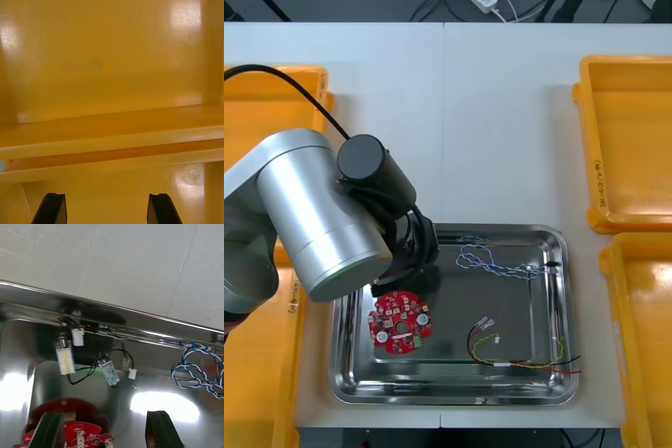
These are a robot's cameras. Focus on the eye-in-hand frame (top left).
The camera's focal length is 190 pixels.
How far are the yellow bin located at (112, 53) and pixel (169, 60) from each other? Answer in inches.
About 2.8 in
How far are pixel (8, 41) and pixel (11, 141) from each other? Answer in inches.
About 4.7 in
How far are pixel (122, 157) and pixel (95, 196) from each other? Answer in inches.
About 4.7 in
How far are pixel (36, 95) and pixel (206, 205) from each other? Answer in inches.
About 12.0 in
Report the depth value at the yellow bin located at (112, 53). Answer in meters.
About 0.225 m
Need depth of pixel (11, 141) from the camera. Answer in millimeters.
About 197 mm
